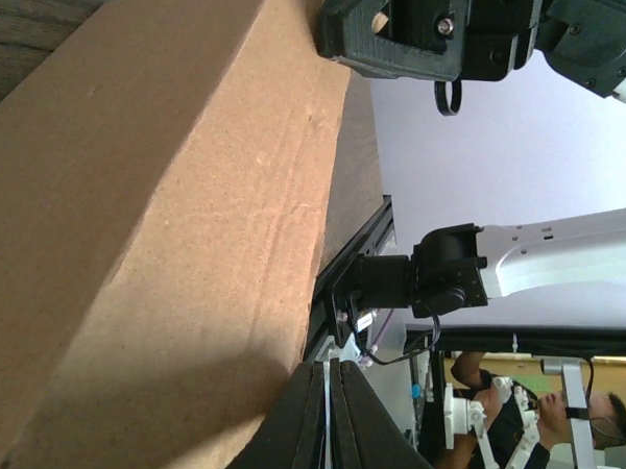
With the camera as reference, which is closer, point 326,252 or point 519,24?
point 519,24

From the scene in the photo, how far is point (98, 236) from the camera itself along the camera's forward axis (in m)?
0.082

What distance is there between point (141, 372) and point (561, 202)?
0.761 metres

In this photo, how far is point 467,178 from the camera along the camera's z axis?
0.717m

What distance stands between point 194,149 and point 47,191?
1.52 inches

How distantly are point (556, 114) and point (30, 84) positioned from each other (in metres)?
0.709

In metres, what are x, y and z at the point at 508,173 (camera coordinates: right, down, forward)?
(0.337, -0.105, 0.692)

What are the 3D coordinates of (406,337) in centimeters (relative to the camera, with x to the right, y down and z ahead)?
(19.2, 21.1, 83.4)

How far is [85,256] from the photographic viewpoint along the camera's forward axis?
0.259 feet

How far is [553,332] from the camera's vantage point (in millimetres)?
742

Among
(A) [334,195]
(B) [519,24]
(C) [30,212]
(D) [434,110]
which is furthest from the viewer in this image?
(D) [434,110]

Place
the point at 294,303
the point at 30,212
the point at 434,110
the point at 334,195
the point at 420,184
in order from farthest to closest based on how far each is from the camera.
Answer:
the point at 420,184
the point at 434,110
the point at 334,195
the point at 294,303
the point at 30,212

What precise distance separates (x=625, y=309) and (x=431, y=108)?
48.8 cm

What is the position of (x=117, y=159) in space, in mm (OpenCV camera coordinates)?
(-46, -17, 96)

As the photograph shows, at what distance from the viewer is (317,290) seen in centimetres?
39.7

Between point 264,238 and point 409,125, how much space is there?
0.663 m

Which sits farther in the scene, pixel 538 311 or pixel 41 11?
pixel 538 311

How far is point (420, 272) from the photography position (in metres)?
0.437

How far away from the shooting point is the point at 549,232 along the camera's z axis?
15.11 inches

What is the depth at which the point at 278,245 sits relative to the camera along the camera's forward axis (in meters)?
0.115

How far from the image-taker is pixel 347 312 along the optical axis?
1.410 ft

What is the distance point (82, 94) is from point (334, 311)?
319 millimetres
